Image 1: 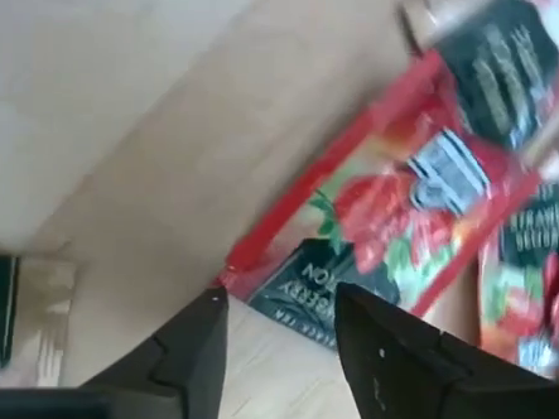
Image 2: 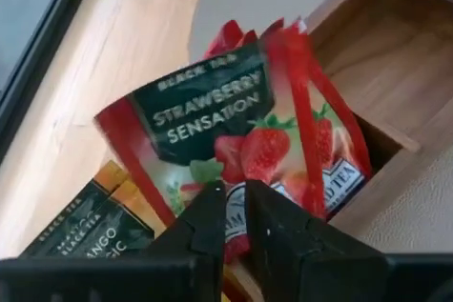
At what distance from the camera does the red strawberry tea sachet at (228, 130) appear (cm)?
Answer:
about 10.5cm
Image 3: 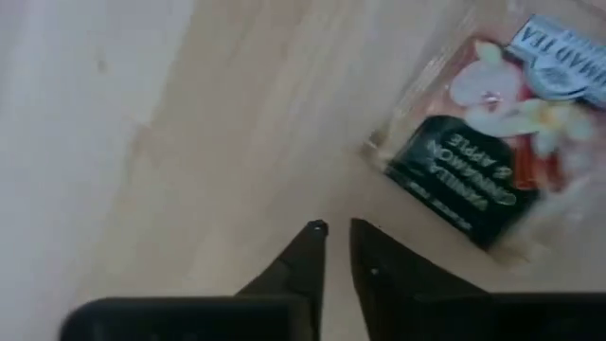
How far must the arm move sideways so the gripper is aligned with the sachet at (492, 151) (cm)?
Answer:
5.0cm right
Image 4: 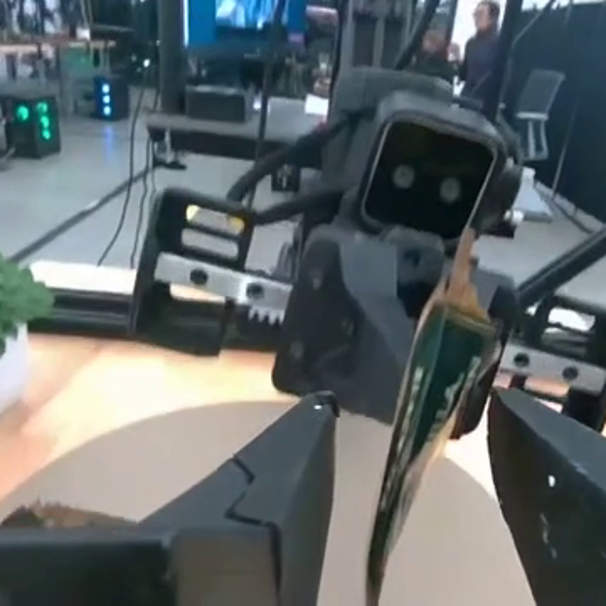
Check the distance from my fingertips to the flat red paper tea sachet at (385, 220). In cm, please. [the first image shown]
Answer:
about 3.5cm
